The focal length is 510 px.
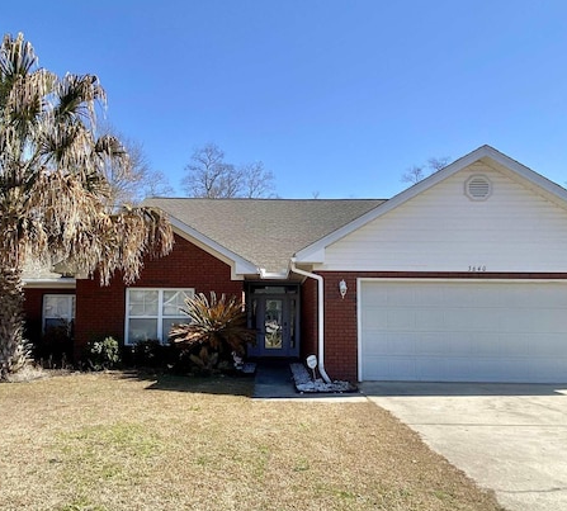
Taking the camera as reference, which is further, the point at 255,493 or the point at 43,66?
the point at 43,66

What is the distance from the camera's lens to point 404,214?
37.6ft

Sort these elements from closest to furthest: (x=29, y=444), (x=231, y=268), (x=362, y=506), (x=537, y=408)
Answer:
(x=362, y=506) < (x=29, y=444) < (x=537, y=408) < (x=231, y=268)

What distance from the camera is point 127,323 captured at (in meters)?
14.1

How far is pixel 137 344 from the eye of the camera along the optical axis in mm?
13723

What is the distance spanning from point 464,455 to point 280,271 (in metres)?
8.59

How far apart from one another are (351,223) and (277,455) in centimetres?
639

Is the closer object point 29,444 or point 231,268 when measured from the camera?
point 29,444

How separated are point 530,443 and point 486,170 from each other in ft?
22.1

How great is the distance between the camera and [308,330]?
45.8 feet

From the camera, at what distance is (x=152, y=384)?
1089cm

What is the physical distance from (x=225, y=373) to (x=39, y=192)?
5.84 metres

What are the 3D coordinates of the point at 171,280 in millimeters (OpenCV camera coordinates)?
(-3111, 715, 14185)

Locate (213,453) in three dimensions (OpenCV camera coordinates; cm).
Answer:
(-80, 227, 579)

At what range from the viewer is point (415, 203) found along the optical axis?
11.5 meters

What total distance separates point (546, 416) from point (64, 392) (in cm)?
871

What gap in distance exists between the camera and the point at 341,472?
5210 millimetres

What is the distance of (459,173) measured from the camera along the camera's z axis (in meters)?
11.5

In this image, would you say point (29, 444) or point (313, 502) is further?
point (29, 444)

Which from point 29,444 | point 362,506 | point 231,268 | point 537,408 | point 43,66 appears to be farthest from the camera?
point 231,268

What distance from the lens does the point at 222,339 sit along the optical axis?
481 inches

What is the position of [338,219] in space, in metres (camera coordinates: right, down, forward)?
(1.89, -1.22, 17.59)

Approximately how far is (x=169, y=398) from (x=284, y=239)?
8076mm
